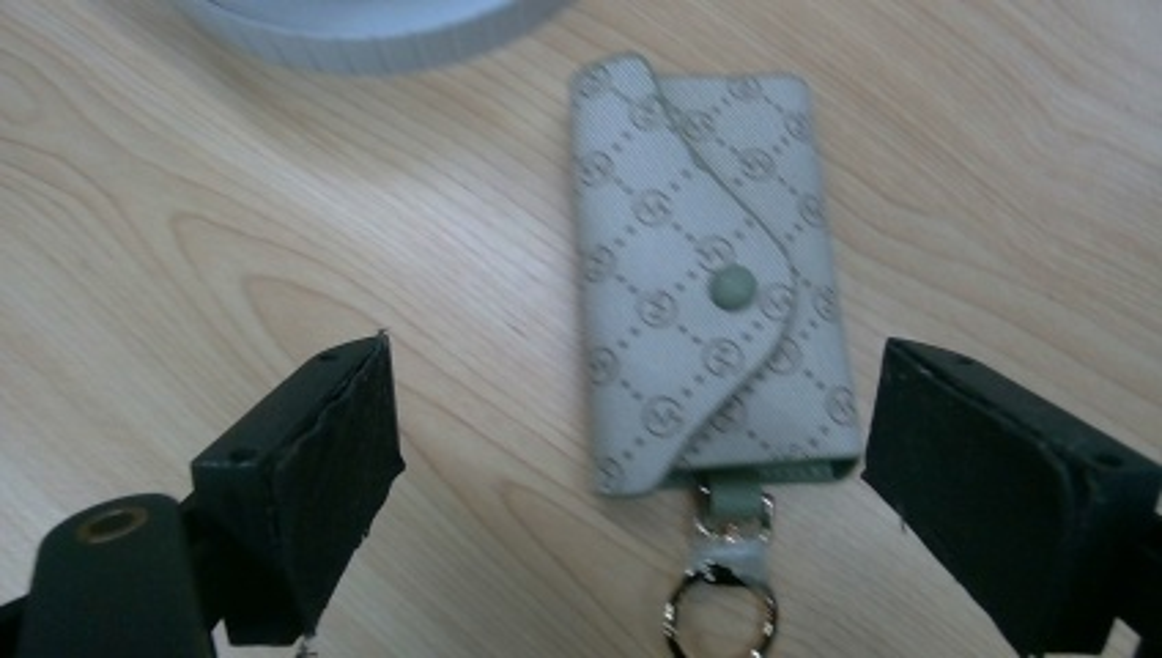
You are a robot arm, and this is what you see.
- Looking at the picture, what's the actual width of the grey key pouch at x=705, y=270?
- 0.061 m
